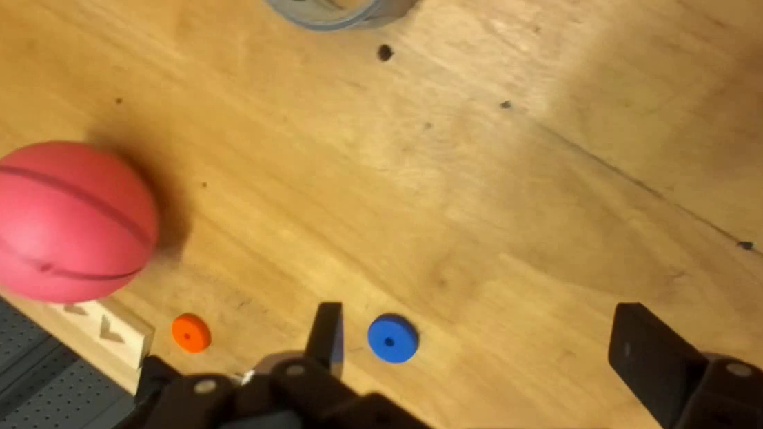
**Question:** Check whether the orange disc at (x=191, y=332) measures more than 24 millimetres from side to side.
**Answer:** yes

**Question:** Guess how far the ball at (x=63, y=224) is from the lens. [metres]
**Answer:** Around 0.326 metres.

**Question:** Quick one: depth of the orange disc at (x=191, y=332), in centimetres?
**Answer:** About 45.5 centimetres.

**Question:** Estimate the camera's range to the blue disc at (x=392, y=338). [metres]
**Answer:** It's about 0.369 metres away.

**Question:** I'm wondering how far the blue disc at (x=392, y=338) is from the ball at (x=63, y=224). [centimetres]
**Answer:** Roughly 23.2 centimetres.

